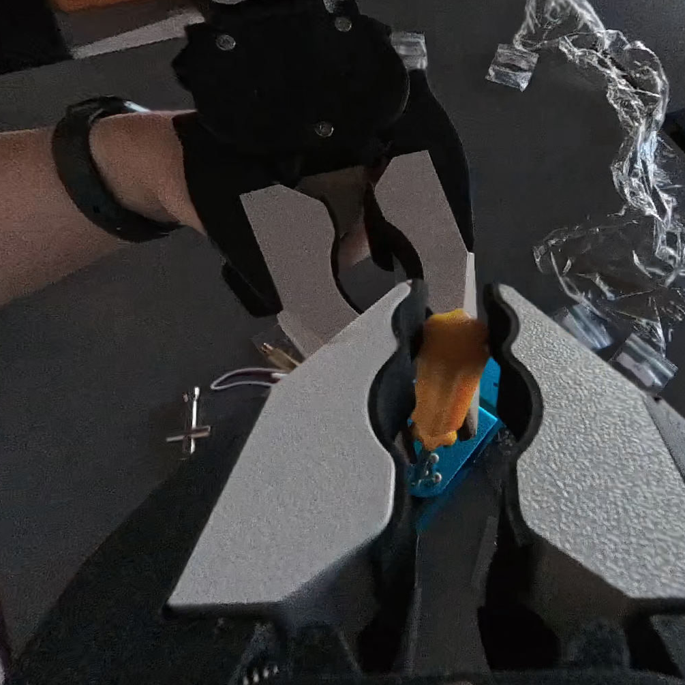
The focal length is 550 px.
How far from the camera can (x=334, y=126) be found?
0.621 ft

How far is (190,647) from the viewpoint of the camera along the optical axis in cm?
6.5

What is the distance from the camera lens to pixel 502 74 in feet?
1.654

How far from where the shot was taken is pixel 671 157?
434 mm

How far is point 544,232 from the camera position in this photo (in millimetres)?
418

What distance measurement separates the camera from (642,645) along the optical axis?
0.056m

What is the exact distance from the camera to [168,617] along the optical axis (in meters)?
0.069

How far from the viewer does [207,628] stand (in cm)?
6.7

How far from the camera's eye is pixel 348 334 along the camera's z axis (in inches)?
4.49
